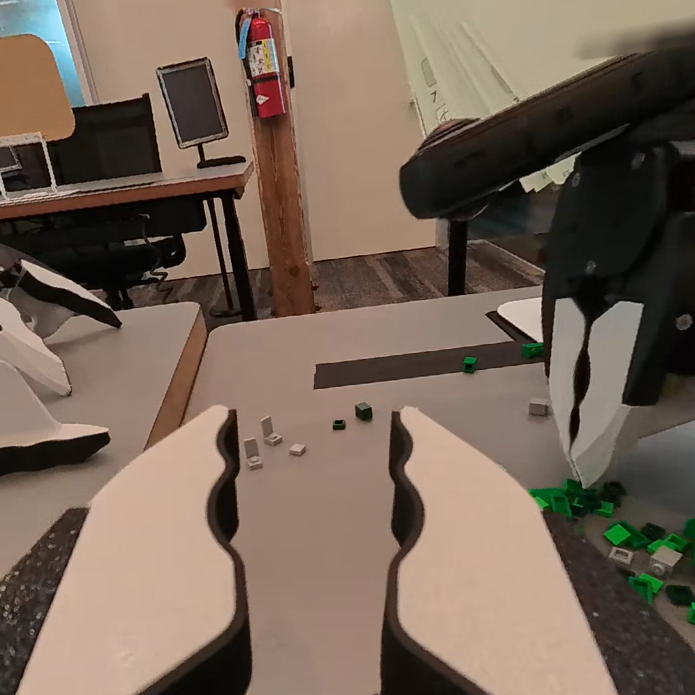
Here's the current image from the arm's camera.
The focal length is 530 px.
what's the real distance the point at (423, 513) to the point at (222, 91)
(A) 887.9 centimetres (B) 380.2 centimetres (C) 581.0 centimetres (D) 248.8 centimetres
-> B
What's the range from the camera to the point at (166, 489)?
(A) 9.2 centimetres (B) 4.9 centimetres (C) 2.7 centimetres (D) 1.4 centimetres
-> A
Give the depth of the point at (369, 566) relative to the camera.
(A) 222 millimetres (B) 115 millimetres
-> A
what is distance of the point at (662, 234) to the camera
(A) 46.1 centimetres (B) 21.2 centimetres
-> B
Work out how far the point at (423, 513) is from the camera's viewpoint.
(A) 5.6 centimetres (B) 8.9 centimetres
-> B
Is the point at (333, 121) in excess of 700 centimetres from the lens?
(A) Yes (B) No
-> B
